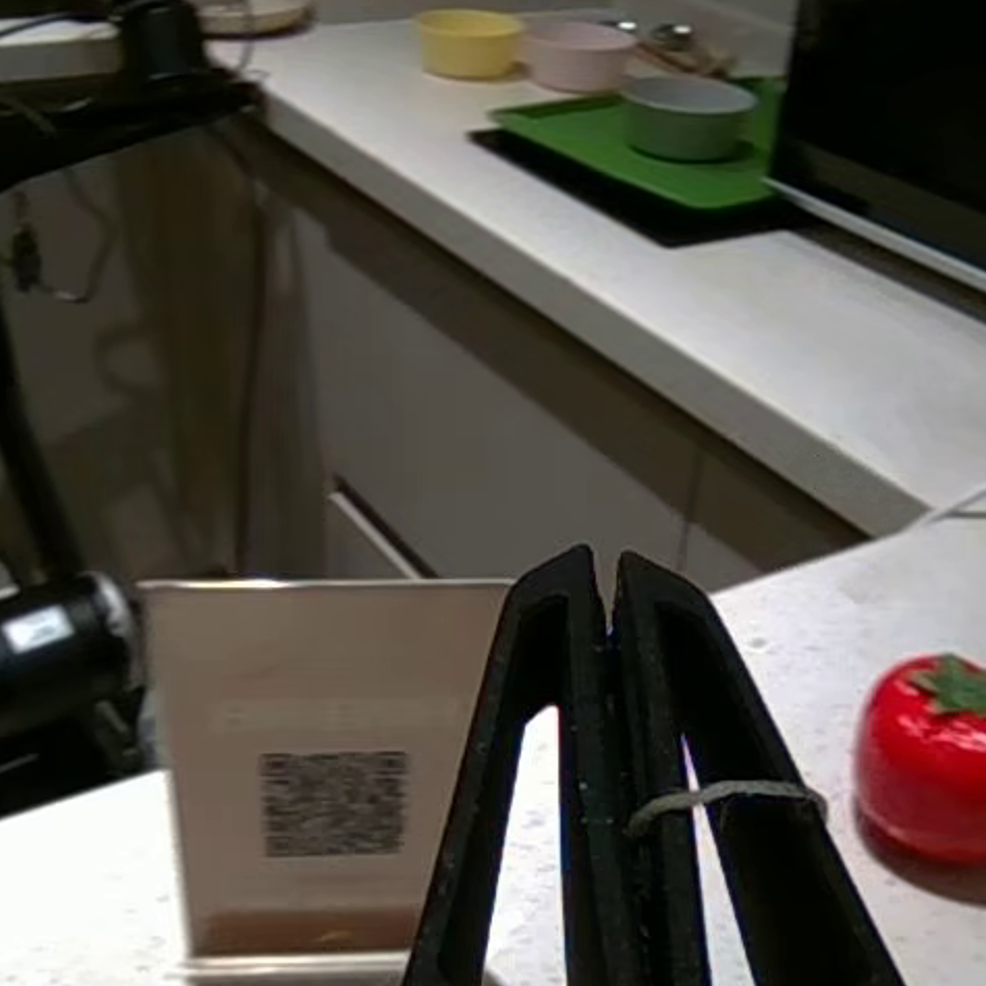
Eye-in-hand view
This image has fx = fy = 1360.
Q: How about the QR sign at (326, 791), does it exceed 20 millimetres across?
Options: No | Yes
A: Yes
Q: From the camera, how far is the QR sign at (326, 791)?
Options: 123 millimetres | 409 millimetres | 67 millimetres | 224 millimetres
A: 409 millimetres
